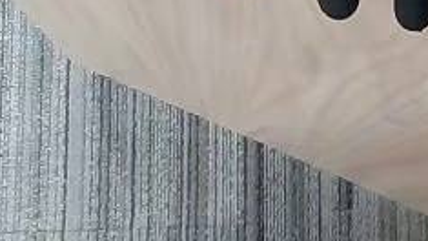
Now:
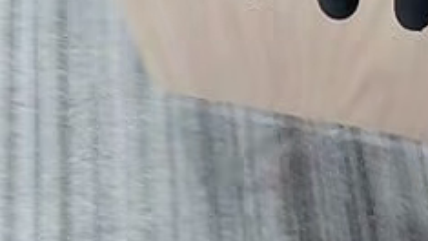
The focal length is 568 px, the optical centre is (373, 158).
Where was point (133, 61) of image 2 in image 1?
[36, 54]
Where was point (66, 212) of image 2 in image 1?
out of view
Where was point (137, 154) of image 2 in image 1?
[31, 156]
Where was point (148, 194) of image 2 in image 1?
[39, 199]
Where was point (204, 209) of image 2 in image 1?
[95, 219]
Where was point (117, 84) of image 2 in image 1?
[16, 79]
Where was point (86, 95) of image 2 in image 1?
out of view
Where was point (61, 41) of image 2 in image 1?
out of view
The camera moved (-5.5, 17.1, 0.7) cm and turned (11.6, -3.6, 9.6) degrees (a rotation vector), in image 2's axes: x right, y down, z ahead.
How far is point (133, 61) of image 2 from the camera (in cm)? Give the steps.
Same point in image 1: (36, 54)
Lens distortion: small
Without the rotation = (36, 54) rotated by (-11.6, 3.6, -9.6) degrees = (82, 223)
Parallax in y = 223 − 61 = 162 px
Pixels from centre = 223 − 158 = 65 px
Depth = (focal length × move down − pixels from centre × move ahead) / parallax = (568 × 17.1 − 65 × 0.7) / 162 = (9712.8 − 45.5) / 162 = 9667.3 / 162 = 59.7 cm
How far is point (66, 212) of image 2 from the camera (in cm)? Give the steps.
Same point in image 1: out of view, so can't triangulate
Estimated depth ≈ 53.2 cm
